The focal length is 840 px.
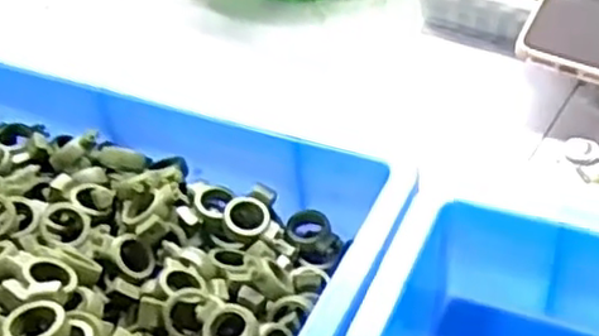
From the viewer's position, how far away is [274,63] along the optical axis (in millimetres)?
683

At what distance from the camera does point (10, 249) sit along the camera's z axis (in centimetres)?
42.7

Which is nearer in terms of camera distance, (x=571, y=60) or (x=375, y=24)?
(x=571, y=60)

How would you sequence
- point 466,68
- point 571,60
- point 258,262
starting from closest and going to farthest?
point 258,262, point 571,60, point 466,68

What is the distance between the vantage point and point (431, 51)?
2.242 feet

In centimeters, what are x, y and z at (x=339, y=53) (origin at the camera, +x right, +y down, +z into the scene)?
(3.4, -9.5, 69.3)

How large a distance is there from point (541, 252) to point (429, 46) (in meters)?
0.298

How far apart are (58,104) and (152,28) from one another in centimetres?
17.2

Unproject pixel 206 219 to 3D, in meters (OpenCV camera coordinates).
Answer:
(-0.054, 0.030, 0.498)

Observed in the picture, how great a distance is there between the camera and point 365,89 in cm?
67.1

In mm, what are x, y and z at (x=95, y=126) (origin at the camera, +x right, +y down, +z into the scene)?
(-131, -27, 551)

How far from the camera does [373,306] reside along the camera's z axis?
15.30 inches

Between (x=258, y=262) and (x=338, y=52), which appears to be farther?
(x=338, y=52)

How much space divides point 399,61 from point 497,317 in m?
0.282

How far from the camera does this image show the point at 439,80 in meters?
0.670

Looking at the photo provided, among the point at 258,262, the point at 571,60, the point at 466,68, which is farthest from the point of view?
the point at 466,68

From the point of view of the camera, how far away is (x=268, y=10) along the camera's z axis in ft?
2.385

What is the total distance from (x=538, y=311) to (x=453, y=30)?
0.960 ft

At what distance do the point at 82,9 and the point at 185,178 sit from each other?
0.271 meters

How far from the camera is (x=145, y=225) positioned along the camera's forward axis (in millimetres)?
464

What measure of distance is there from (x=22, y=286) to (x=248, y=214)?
5.66 inches

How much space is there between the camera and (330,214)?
19.80 inches
